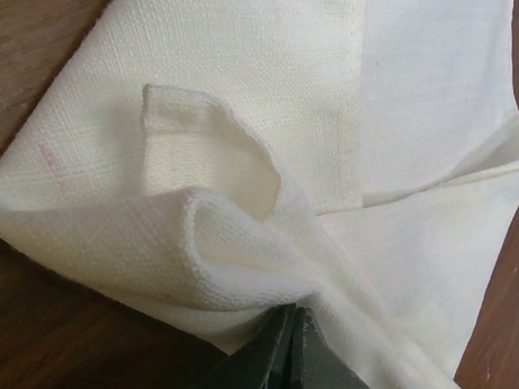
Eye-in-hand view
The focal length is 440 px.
[request] How far must I translate sideways so my jaws align with the thin creased white cloth napkin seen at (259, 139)?
[reply] left by 0.9 cm
[request] Ignoring left-right and up-down, how far ahead of the fingers along the approach axis is the thin creased white cloth napkin?
[reply] 3.1 cm
